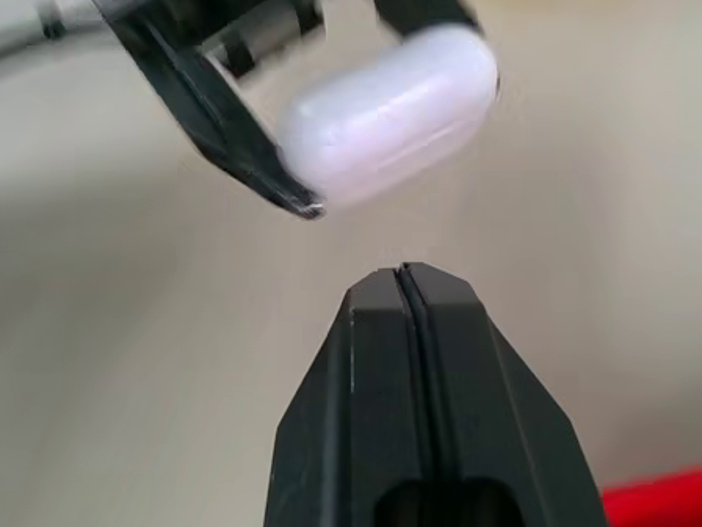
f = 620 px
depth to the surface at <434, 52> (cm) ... 13.7
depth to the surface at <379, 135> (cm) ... 13.7
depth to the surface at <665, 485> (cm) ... 14.1
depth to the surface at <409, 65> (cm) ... 13.7
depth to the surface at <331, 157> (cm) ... 13.7
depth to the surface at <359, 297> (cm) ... 8.1
